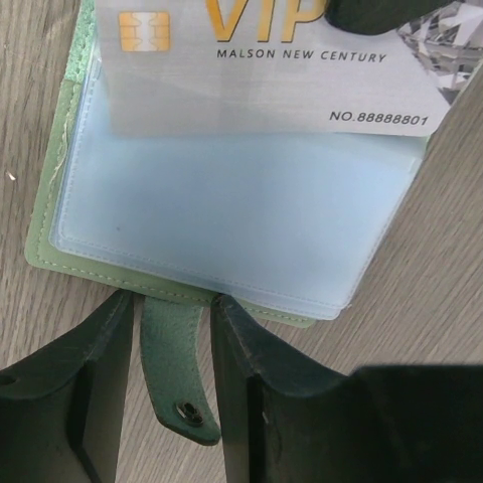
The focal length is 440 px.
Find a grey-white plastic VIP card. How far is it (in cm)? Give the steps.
Pixel: (260, 81)
Edges: (105, 67), (478, 67)
Size in pixels = 478 − 105 = 373 px
Actual size ≈ 9.1 cm
Distance = focal length × actual size ÷ size in pixels = 440 × 9.1 ÷ 373 = 10.7 cm
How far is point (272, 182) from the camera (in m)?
0.12
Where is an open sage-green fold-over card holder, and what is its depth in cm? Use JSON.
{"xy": [214, 225], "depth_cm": 12.5}
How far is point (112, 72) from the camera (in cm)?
10.2
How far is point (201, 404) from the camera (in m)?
0.13
